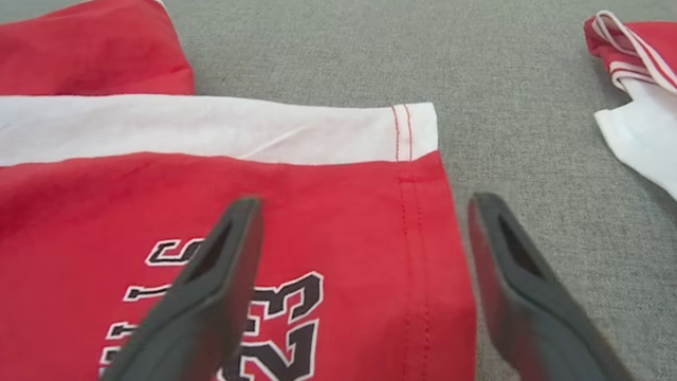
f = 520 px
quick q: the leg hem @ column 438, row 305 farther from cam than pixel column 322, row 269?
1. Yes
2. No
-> 2.
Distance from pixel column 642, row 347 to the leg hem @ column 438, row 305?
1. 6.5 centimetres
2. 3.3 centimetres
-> 1.
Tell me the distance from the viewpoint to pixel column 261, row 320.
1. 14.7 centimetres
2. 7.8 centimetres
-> 1.
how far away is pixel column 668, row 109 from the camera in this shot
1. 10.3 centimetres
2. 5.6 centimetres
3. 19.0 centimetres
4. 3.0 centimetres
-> 3.
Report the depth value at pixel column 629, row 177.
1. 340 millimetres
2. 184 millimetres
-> 2.
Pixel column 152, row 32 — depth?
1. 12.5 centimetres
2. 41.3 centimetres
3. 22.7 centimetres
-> 3.
